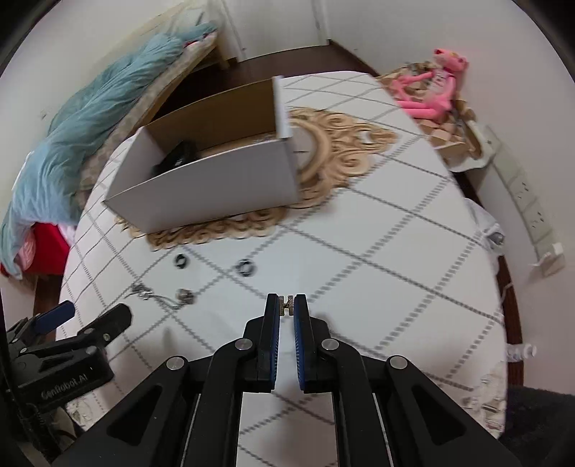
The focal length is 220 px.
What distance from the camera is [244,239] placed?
0.186 m

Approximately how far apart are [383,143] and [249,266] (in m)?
0.186

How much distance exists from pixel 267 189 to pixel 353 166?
0.090m

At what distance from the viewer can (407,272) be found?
5.73 inches

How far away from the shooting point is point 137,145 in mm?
199

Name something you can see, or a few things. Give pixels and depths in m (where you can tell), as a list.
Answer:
- beige lace doily (341,143)
- white checked cloth (377,233): 0.164 m
- teal blanket (90,118)
- pendant (161,296): 0.178 m
- open white cardboard box (215,183): 0.158 m
- pink plush toy (435,89): 0.440 m

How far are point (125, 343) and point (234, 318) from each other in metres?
0.131

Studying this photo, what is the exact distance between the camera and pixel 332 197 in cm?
18.7

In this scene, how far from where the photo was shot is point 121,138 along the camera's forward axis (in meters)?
0.489

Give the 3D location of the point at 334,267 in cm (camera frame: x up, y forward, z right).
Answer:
(-1.7, 16.0, 3.5)

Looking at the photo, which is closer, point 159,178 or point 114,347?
point 159,178

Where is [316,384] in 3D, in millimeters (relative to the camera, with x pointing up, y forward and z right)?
(-49, 66, 11)

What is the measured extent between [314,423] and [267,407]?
0.114 ft

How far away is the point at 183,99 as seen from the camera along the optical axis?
1.457m

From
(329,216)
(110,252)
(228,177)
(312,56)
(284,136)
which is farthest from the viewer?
(312,56)

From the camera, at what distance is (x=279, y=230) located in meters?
0.183

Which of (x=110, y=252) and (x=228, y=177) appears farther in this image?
(x=110, y=252)

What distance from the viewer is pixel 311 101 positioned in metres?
0.264
